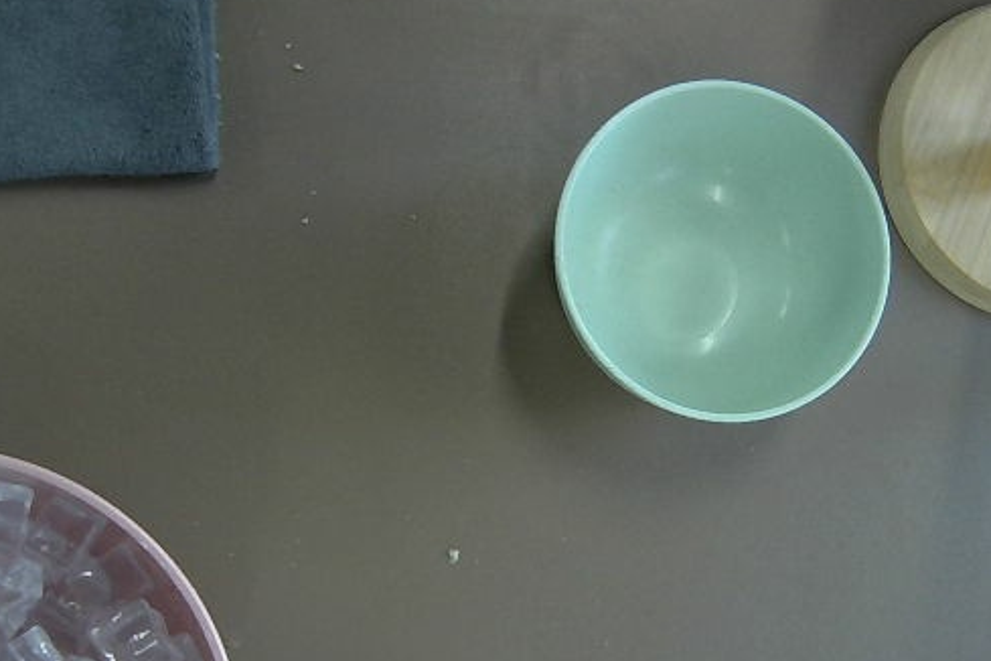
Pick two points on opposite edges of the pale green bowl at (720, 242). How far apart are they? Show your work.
Physical size ≈ 13.3 cm
Opposite edges: (722, 82), (722, 420)
Size in pixels = 420 − 82 = 338 px
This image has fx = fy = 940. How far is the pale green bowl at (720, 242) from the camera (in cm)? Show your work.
Distance from the camera = focal length × physical size / size in pixels = 940 × 13.3 / 338 = 37.0 cm
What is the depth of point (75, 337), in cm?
38.9
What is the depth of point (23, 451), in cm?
38.5
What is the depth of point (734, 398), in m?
0.376
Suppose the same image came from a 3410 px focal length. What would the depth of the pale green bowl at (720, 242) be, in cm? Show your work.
Distance from the camera = focal length × physical size / size in pixels = 3410 × 13.3 / 338 = 134.2 cm
